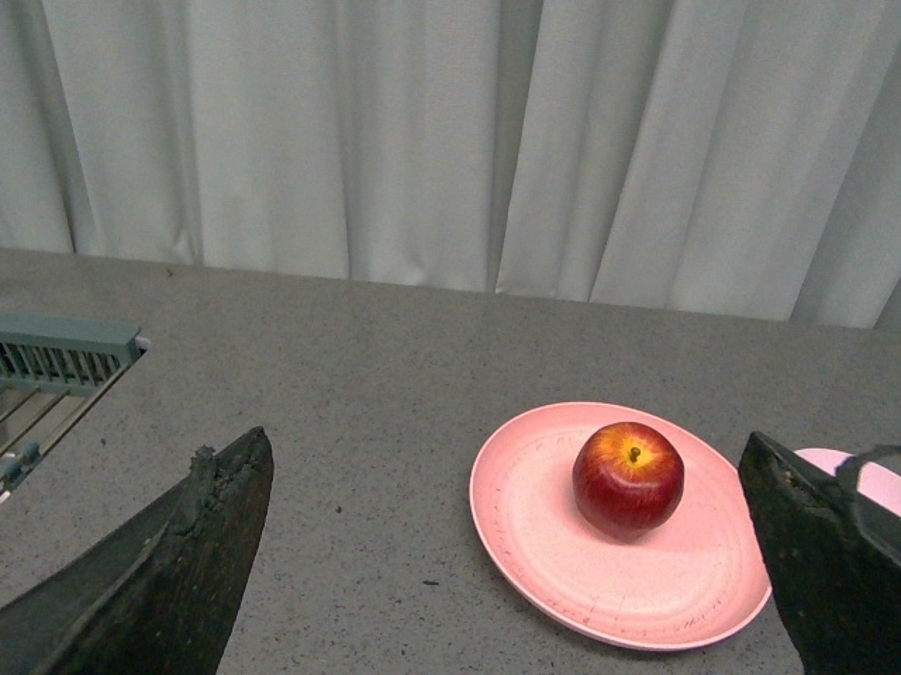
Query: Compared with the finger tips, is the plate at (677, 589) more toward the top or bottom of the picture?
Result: Bottom.
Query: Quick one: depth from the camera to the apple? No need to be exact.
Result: 392 millimeters.
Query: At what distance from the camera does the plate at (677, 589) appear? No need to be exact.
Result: 392 millimeters.
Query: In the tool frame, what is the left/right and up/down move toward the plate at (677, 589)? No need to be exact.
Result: Right by 150 millimeters and down by 277 millimeters.
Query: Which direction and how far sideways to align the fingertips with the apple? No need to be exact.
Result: Right by 114 millimeters.
